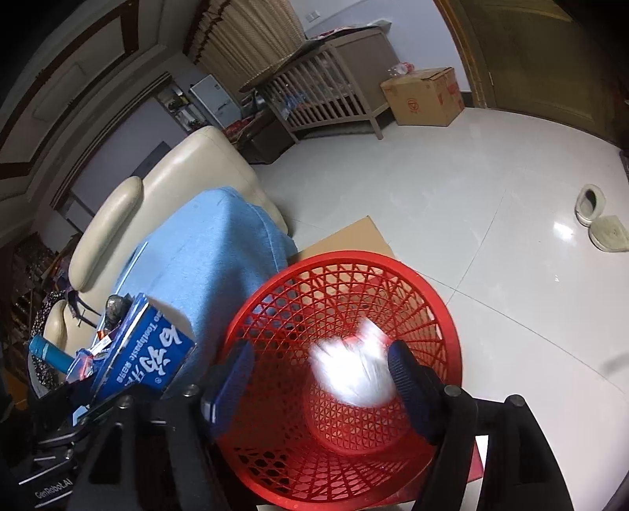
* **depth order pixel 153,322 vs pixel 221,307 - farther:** pixel 221,307
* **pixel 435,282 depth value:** 30 inches
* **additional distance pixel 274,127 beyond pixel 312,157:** 12 inches
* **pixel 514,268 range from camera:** 24 inches
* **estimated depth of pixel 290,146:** 97 inches
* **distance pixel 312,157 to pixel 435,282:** 66 inches
